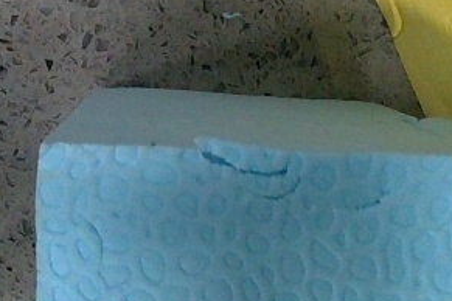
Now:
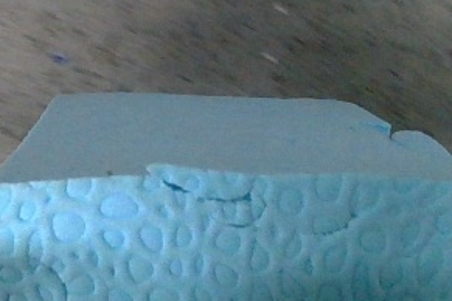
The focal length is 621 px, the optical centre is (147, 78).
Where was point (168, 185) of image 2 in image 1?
moved
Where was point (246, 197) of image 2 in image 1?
moved
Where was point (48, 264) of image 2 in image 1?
moved
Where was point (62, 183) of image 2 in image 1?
moved
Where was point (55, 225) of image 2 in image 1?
moved
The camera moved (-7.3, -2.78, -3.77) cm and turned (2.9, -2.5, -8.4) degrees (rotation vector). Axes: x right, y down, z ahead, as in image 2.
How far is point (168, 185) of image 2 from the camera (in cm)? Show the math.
In image 1: it moved, so can't triangulate
Depth ≈ 6.4 cm
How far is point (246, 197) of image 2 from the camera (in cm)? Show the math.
In image 1: it moved, so can't triangulate
Depth ≈ 6.4 cm
